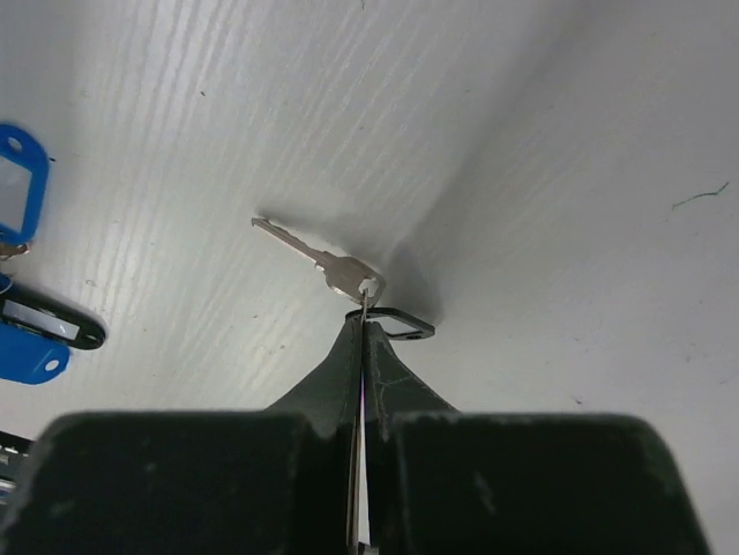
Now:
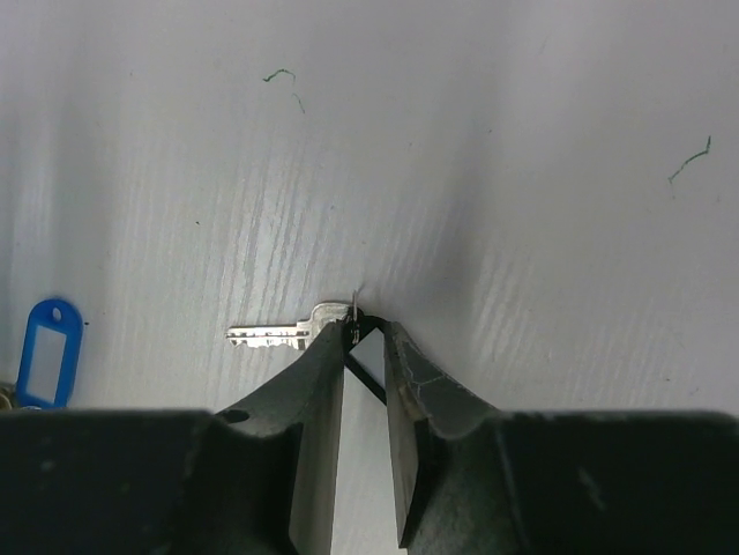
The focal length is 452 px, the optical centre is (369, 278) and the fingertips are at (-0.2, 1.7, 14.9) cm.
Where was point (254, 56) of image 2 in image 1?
out of view
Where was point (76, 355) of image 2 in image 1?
[42, 190]
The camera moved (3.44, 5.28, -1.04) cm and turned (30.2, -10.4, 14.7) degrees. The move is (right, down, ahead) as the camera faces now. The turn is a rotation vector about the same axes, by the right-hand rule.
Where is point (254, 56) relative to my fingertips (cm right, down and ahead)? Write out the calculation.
Same point in image 1: out of view, so can't triangulate
Depth ≈ 15.0 cm
Right of the camera = (x - centre x) · depth / focal length = (254 - 369) · 15.0 / 452 = -3.8 cm
Down from the camera = (y - centre y) · depth / focal length = (56 - 278) · 15.0 / 452 = -7.4 cm
Offset = (right, down, depth) - fingertips = (-3.8, -7.4, 15.0) - (-0.2, 1.7, 14.9) = (-3.6, -9.1, 0.1) cm
Between the fingers? no
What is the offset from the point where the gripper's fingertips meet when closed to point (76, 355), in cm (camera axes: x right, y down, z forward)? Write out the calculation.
Same point in image 1: (42, 190)
Lens distortion: small
With the camera's turn undone = (42, 190) rotated by (-30.2, 10.4, -14.7) degrees = (153, 506)
Disparity in y = 506 - 355 = 151 px
Pixels from centre = 506 - 278 = 228 px
Depth = (focal length · move down - pixels from centre · move ahead) / disparity = (452 · 5.28 - 228 · (-1.04)) / 151 = (2386.56 - (-237.12)) / 151 = 2623.68 / 151 = 17.4 cm
Right of the camera = (x - centre x) · depth / focal length = (76 - 369) · 17.4 / 452 = -11.3 cm
Down from the camera = (y - centre y) · depth / focal length = (355 - 278) · 17.4 / 452 = 3.0 cm
Offset = (right, down, depth) - fingertips = (-11.3, 3.0, 17.4) - (-0.2, 1.7, 14.9) = (-11.1, 1.3, 2.5) cm
Between the fingers? no
